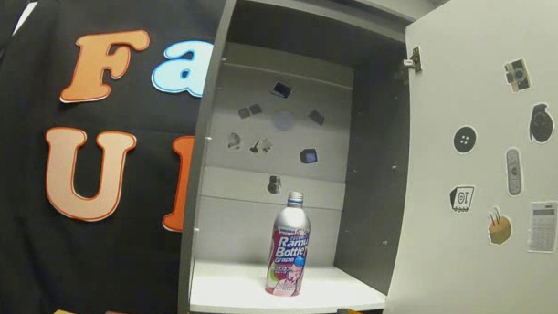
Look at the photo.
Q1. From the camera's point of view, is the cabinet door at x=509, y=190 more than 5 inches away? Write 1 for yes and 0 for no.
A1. 1

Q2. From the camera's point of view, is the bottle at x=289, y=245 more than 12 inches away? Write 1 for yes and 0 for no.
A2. 1

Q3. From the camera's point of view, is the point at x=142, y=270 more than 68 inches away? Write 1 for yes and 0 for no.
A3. 0

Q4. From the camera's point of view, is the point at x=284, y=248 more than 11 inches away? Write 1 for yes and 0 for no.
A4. 1

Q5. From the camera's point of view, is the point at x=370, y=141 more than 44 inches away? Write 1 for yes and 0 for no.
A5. 0

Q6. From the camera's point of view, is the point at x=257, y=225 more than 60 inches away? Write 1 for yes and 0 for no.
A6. 0

